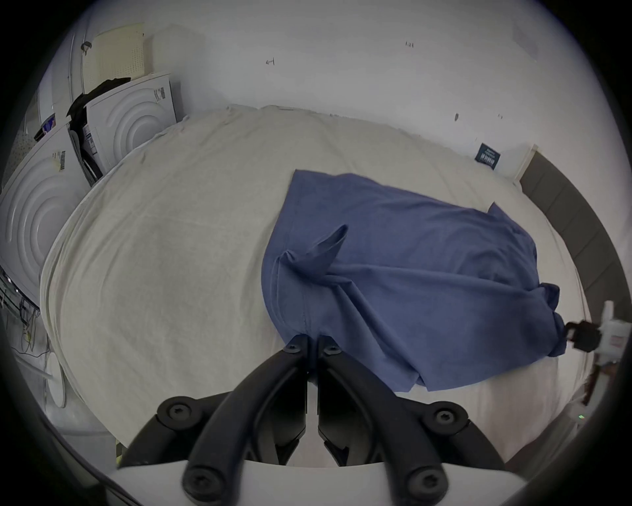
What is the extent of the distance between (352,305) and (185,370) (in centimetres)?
17.8

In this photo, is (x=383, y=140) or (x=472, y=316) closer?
(x=472, y=316)

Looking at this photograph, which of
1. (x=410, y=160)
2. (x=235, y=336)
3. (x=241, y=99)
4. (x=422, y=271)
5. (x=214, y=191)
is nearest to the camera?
(x=235, y=336)

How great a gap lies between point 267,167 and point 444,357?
1.291 ft

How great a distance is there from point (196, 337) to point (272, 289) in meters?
0.095

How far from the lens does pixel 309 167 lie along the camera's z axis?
0.326m

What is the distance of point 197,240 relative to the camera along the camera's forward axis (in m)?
0.212

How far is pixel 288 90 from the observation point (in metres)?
0.693

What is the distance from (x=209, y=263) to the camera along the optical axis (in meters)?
0.196

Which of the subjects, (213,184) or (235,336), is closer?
(235,336)

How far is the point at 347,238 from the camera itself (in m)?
0.230

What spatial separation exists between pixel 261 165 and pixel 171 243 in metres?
0.215

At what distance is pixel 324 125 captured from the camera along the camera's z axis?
0.527m

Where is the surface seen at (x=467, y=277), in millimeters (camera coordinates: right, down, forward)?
(211, 32, 204)

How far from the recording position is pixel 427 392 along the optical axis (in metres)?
0.137

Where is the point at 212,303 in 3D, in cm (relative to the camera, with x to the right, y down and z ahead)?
(-10.7, 5.1, 17.1)

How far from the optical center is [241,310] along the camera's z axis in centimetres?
17.2

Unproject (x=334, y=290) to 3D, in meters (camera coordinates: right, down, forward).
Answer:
(0.019, 0.037, 0.185)

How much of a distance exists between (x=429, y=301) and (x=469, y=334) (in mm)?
77

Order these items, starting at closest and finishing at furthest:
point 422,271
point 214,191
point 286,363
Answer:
point 286,363
point 422,271
point 214,191

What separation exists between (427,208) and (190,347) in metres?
0.390

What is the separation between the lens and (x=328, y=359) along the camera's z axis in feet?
0.257

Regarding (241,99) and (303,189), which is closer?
(303,189)
